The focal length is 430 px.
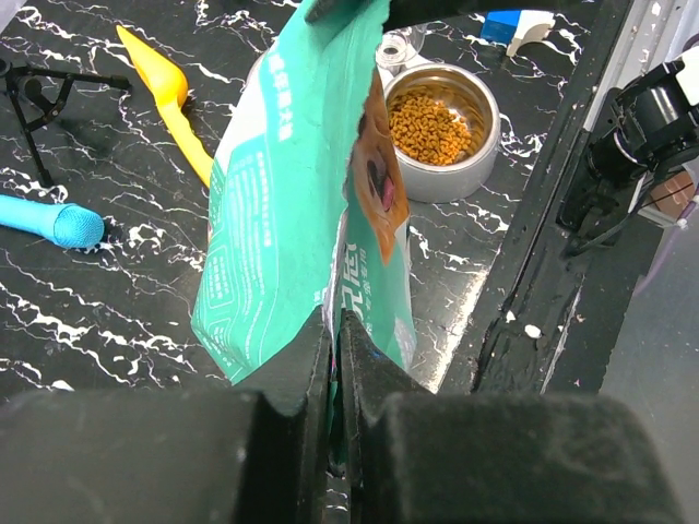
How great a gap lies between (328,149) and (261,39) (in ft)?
1.535

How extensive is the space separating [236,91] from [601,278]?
492 millimetres

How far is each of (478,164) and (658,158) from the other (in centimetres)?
16.5

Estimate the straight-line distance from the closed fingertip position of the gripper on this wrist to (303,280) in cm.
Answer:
3.1

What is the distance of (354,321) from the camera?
0.126 metres

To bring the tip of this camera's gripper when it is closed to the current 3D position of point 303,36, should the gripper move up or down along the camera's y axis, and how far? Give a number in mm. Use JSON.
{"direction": "up", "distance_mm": 119}

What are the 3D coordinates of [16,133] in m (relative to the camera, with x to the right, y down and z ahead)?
(-0.406, -0.165, 0.529)

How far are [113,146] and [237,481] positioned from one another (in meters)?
0.588

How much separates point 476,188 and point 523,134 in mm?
98

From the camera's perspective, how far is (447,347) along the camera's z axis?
466 mm

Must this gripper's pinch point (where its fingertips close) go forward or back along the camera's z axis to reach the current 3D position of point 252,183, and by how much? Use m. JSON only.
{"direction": "forward", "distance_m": 0.063}

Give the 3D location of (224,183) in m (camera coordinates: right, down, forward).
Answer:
(-0.066, -0.046, 0.240)

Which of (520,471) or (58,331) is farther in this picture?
(58,331)

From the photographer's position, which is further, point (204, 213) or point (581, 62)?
point (581, 62)

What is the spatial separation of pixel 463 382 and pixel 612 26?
1.673ft

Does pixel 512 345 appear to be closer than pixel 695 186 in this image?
Yes

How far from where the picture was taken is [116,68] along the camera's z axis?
0.549 meters

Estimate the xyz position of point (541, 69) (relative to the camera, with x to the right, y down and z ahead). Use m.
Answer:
(0.257, -0.252, 0.544)

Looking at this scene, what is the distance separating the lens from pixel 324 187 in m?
0.172

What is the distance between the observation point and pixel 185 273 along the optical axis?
486mm

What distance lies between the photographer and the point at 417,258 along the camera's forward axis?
0.487 m

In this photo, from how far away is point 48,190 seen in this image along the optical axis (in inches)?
20.10

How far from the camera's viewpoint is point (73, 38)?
0.560m

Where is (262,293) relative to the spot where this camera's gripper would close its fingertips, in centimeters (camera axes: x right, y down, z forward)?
(-3.4, -0.6, 4.5)

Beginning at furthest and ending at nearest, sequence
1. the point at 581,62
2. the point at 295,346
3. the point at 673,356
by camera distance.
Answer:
the point at 581,62, the point at 673,356, the point at 295,346

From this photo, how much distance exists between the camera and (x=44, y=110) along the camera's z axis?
502 millimetres

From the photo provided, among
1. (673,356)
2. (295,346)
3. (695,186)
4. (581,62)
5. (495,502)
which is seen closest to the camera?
(495,502)
